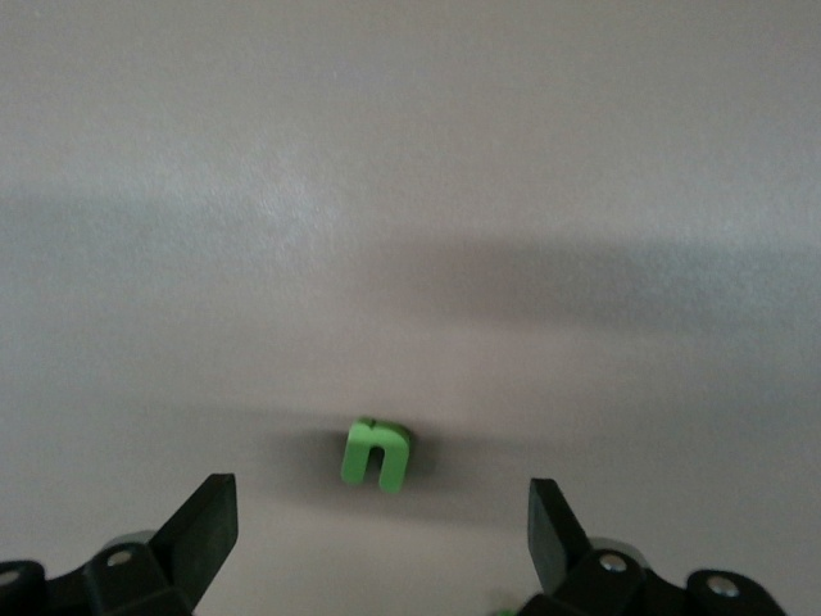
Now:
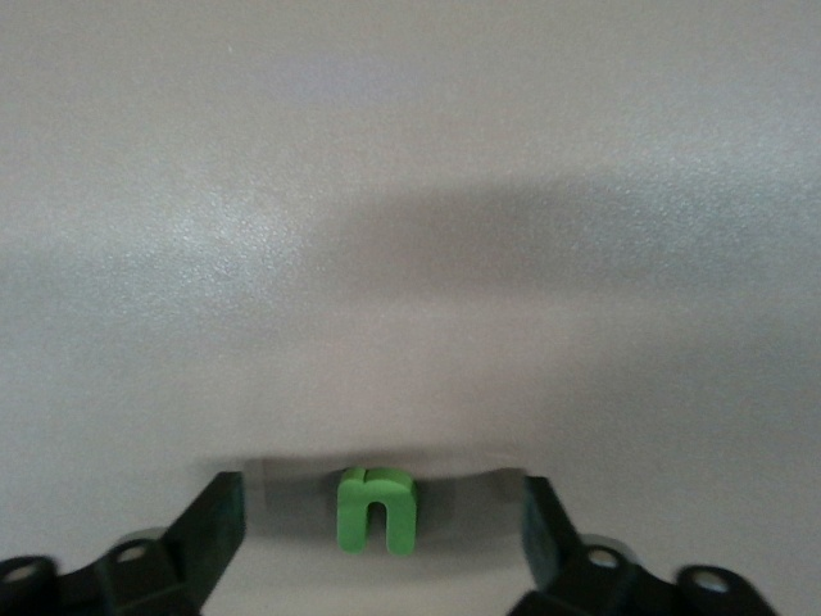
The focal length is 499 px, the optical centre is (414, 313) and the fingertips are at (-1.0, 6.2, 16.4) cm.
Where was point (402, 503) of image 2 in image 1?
[398, 451]
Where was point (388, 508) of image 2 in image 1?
[386, 453]
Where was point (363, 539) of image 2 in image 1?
[363, 474]
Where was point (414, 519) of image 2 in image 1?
[405, 464]
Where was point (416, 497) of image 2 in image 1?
[409, 447]
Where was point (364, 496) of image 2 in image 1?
[370, 439]
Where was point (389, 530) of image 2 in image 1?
[383, 471]
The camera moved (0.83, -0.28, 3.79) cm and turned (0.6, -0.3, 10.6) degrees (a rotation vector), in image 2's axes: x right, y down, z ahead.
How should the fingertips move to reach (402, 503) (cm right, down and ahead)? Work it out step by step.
Same point in image 1: (398, 451)
Lens distortion: small
Corrected for the turn = (398, 451) rotated by (-0.6, 0.3, -10.6) degrees = (427, 457)
Shift in y = 457 - 503 = -46 px
Pixels from centre = 457 - 313 = 144 px
Depth = (focal length * move down - pixels from centre * move ahead) / shift = (499 * (-0.28) - 144 * 3.79) / (-46) = (-139.72 - 545.76) / (-46) = -685.48 / (-46) = 14.9 cm
Right of the camera = (x - centre x) * depth / focal length = (402 - 414) * 14.9 / 499 = -0.4 cm
Down from the camera = (y - centre y) * depth / focal length = (503 - 313) * 14.9 / 499 = 5.7 cm
From the fingertips = (right, down, depth) - fingertips = (-0.4, 5.7, 14.9) - (-1.0, 6.2, 16.4) = (0.6, -0.5, -1.5) cm
Is that point where the fingertips would close? yes
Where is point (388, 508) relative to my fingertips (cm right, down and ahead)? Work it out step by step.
Same point in image 1: (386, 453)
Lens distortion: small
Corrected for the turn = (386, 453) rotated by (-0.6, 0.3, -10.6) degrees = (415, 461)
Shift in y = 461 - 508 = -47 px
Pixels from centre = 461 - 313 = 148 px
Depth = (focal length * move down - pixels from centre * move ahead) / shift = (499 * (-0.28) - 148 * 3.79) / (-47) = (-139.72 - 560.92) / (-47) = -700.64 / (-47) = 14.9 cm
Right of the camera = (x - centre x) * depth / focal length = (388 - 414) * 14.9 / 499 = -0.8 cm
Down from the camera = (y - centre y) * depth / focal length = (508 - 313) * 14.9 / 499 = 5.8 cm
From the fingertips = (right, down, depth) - fingertips = (-0.8, 5.8, 14.9) - (-1.0, 6.2, 16.4) = (0.2, -0.4, -1.5) cm
Is that point where the fingertips would close? yes
